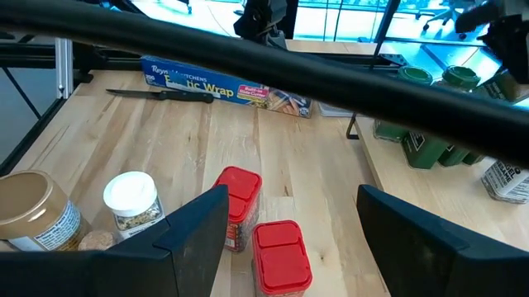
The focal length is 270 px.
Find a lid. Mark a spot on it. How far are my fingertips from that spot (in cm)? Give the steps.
Where the fingertips would meet: at (295, 195), depth ≈ 10.9 cm
Lid: at (283, 275), depth ≈ 23.0 cm
Forward = object depth − fingertip depth = 23.0 − 10.9 = 12.1 cm
Right of the fingertips ≈ 0.2 cm
Down from the fingertips ≈ 9.0 cm
Straight-line distance = √(forward² + right² + down²) = √(12.1² + 0.2² + 9.0²) = 15.1 cm
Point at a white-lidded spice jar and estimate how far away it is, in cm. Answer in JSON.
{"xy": [131, 199], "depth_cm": 24.5}
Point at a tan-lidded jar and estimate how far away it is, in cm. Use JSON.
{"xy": [45, 225], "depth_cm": 23.7}
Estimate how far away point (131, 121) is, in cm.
47.4
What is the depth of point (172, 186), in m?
0.384
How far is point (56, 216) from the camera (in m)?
0.245
